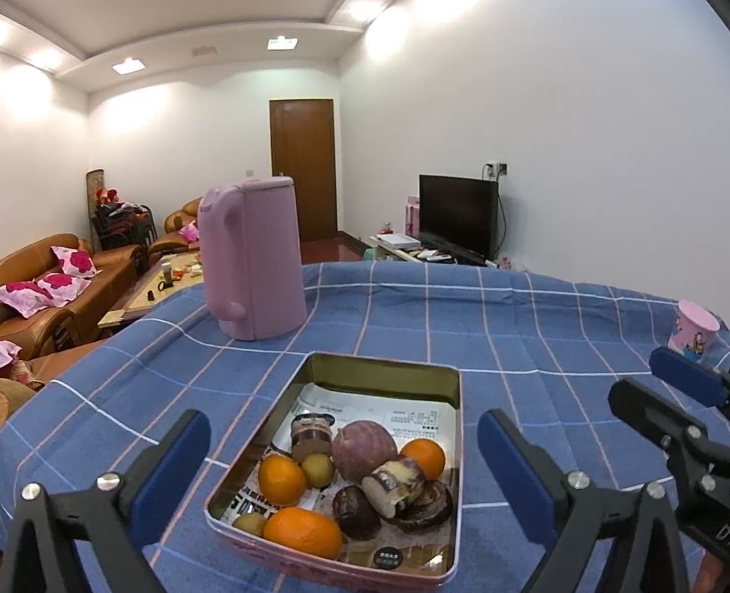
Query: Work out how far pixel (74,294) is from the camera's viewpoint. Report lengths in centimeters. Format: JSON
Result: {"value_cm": 162.2}
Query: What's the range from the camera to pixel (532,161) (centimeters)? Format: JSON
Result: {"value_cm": 141.5}
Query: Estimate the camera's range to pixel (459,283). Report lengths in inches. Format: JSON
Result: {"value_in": 19.8}
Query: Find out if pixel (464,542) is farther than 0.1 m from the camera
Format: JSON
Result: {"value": true}
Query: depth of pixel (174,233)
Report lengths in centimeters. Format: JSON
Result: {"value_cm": 322.9}
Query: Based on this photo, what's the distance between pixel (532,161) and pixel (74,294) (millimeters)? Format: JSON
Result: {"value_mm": 3046}
